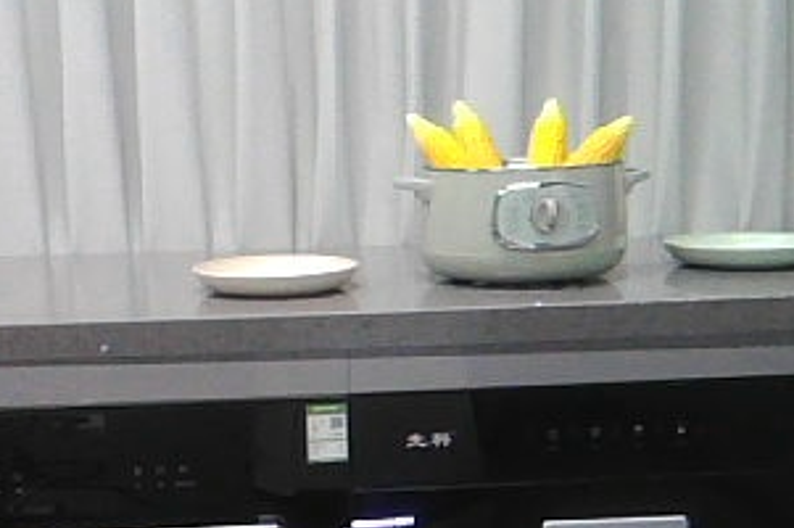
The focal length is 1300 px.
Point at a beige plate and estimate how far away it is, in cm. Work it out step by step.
Pixel: (273, 273)
Edges: (196, 275), (354, 275)
Size in pixels = 354 - 196 = 158 px
Real size ≈ 18.2 cm
Distance from the camera = focal length · real size / size in pixels = 1300 · 18.2 / 158 = 149.7 cm
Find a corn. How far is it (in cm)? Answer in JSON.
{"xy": [552, 138], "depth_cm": 161.7}
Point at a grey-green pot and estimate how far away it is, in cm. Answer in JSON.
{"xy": [515, 225], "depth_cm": 145.7}
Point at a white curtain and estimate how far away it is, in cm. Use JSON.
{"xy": [38, 25], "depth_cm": 192.2}
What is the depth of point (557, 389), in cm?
141.7
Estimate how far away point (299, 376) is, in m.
1.39
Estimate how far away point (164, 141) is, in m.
1.94
